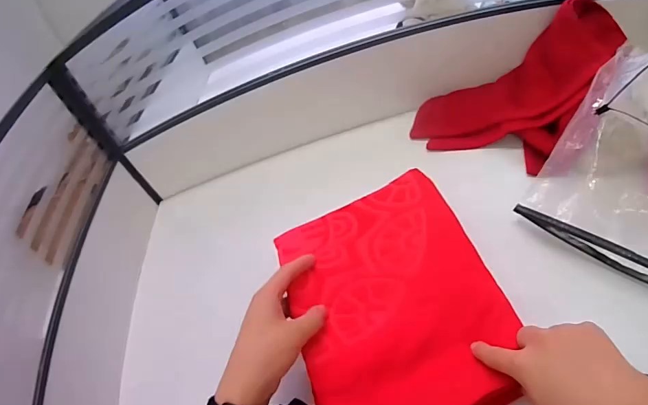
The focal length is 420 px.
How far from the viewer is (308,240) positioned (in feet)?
1.594

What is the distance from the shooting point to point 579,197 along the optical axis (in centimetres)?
40.3

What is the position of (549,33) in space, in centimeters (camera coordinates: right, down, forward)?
(30.3, -25.1, 50.4)

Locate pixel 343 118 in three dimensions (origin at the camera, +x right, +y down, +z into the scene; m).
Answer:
(0.034, -0.164, 0.819)

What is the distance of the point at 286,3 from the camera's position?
0.528 meters

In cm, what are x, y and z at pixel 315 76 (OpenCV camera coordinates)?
(-2.3, -24.6, 80.4)

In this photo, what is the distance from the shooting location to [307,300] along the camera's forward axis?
419mm

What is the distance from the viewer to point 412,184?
0.492 m

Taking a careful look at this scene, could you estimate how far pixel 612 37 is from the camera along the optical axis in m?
0.458

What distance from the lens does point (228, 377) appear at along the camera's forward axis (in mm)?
331

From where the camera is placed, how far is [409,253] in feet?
1.417

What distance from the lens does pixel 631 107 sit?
378mm
